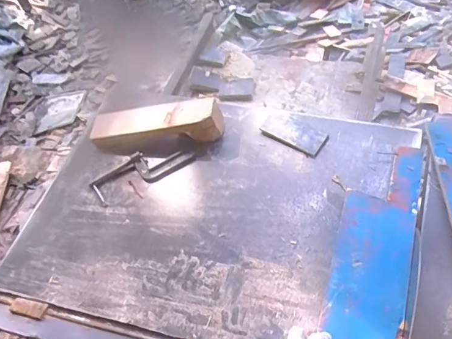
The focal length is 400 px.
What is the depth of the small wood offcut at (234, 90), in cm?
100.5
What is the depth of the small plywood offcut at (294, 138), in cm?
81.1
